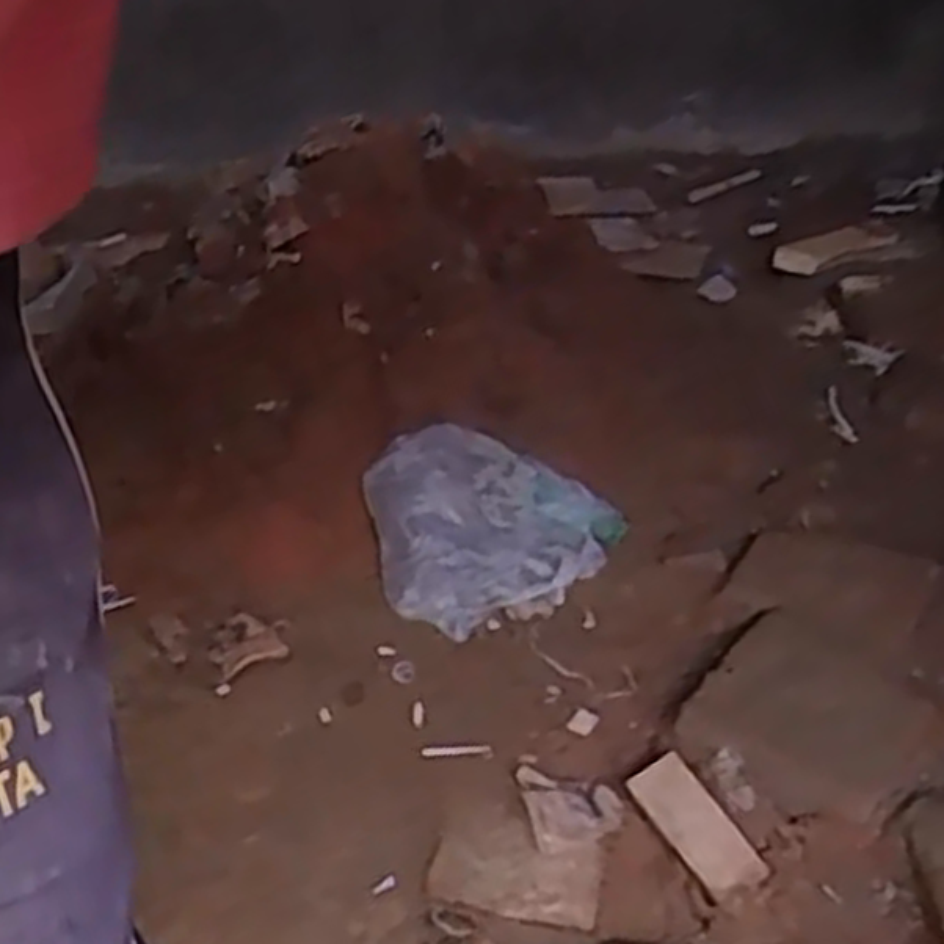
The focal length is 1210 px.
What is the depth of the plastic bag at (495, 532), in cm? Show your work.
Edge pixels: (370, 466), (592, 575)
Physical size ≈ 31.4 cm
Size in pixels = √((592 - 370)² + (575 - 466)²) = 247 px
Depth = focal length × physical size / size in pixels = 1210 × 31.4 / 247 = 153.8 cm
